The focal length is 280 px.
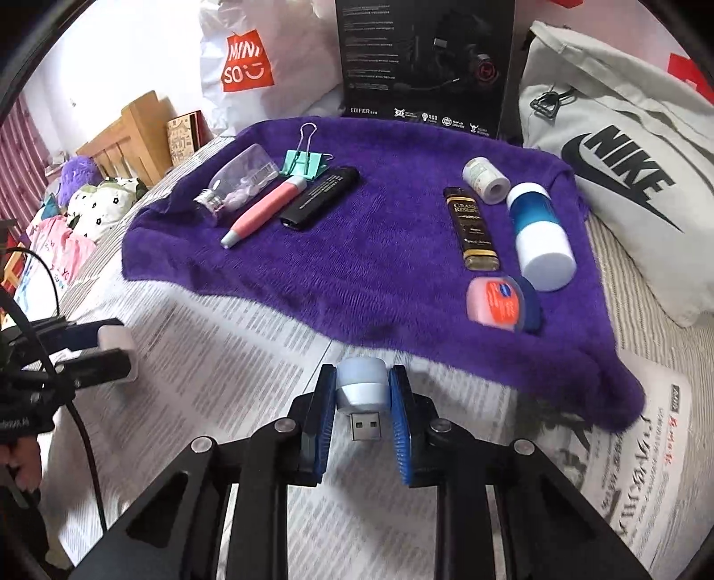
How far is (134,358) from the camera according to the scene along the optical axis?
13.0 cm

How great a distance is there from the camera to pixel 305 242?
18.2 centimetres

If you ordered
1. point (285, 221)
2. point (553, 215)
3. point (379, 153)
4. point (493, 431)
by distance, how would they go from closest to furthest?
point (493, 431) < point (553, 215) < point (285, 221) < point (379, 153)

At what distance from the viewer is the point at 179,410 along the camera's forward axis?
0.123m

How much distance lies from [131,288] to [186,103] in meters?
0.697

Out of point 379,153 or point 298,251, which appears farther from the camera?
point 379,153

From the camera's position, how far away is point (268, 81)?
0.241 m

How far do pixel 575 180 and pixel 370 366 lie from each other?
26.9cm

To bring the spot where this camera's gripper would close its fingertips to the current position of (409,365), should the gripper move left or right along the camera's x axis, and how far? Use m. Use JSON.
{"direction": "right", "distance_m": 0.022}

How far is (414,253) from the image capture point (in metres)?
0.170

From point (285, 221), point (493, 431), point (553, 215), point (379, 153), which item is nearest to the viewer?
point (493, 431)

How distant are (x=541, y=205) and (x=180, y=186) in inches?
11.55

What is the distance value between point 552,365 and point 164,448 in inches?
7.88

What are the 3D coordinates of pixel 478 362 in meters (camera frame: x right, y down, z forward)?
(0.051, 0.026, 0.112)

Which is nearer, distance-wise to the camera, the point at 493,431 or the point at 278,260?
the point at 493,431

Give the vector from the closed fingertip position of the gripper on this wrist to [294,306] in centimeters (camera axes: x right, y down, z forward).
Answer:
(-3.5, -3.5, 0.4)

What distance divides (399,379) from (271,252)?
4.92 inches

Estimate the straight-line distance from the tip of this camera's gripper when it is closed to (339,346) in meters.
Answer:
0.023

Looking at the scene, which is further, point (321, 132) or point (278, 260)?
point (321, 132)

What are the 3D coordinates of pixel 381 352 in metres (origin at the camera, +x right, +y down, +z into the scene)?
(0.009, 0.025, 0.139)

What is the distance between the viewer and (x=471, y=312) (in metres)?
0.132

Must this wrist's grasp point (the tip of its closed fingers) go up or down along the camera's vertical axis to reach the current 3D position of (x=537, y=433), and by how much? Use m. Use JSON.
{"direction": "down", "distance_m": 0.029}

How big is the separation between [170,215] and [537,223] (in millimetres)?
281

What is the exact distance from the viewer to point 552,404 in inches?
4.47

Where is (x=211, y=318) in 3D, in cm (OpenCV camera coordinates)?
(-9.8, 1.0, 15.8)

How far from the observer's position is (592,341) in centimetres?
9.3

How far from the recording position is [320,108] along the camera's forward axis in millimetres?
312
